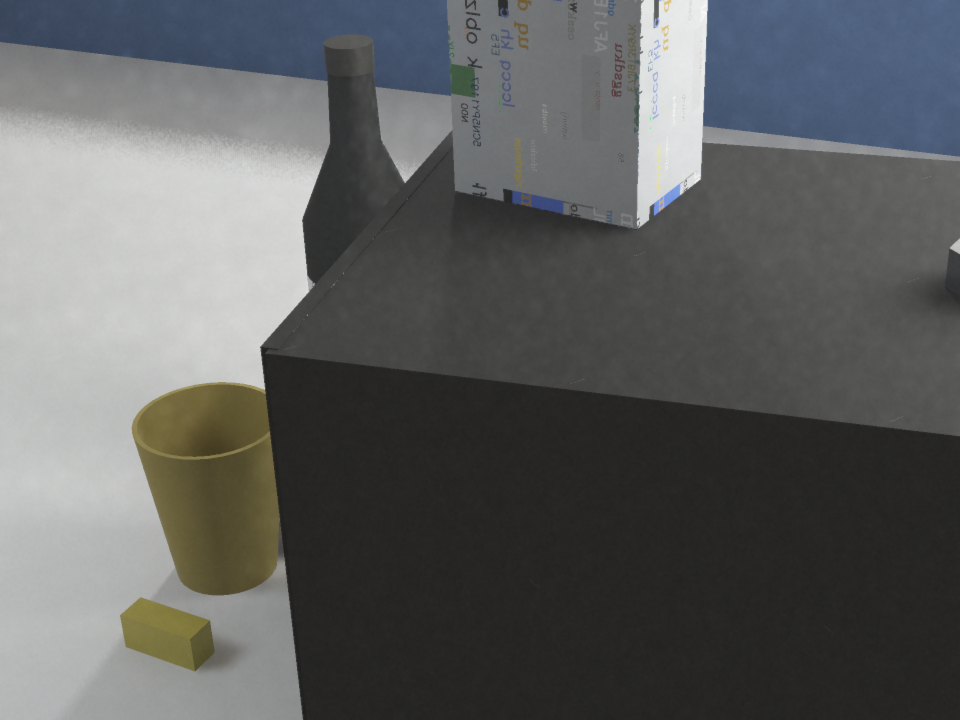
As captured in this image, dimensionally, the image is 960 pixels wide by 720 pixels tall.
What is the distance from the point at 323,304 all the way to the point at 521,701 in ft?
0.59

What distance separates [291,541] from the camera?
2.017 feet

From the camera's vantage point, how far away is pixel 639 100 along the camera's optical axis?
633 millimetres

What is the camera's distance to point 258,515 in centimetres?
92.3

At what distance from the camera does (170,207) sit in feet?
4.89

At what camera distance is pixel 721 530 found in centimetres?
55.2

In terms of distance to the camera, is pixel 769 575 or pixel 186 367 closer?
pixel 769 575

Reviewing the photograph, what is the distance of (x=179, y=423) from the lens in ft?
3.14

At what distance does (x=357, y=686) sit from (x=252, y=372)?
0.58 metres

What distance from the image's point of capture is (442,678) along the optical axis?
626 mm

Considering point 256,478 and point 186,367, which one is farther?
point 186,367

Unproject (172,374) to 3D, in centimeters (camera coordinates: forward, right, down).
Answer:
(119.5, -24.0, 1.1)

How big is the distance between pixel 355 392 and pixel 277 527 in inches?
15.78

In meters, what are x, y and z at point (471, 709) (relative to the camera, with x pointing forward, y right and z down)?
(0.629, -0.003, 0.143)

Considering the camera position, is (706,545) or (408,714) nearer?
(706,545)

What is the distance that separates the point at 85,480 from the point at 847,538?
0.66m

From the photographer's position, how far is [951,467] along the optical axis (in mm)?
514
